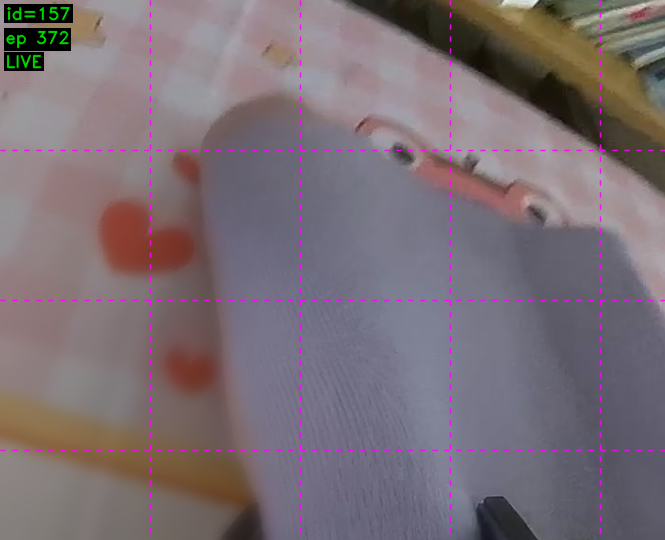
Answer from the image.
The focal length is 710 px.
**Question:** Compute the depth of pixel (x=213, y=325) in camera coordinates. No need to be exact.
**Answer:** 9 inches.

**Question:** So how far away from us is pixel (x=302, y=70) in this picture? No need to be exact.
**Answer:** 14 inches.

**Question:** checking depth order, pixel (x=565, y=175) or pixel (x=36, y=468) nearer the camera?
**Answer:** Pixel (x=36, y=468).

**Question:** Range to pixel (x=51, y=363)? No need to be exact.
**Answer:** 7 inches.

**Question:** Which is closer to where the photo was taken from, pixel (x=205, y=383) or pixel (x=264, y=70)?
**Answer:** Pixel (x=205, y=383).

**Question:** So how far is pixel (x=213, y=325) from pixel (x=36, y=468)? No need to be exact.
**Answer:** 3 inches.

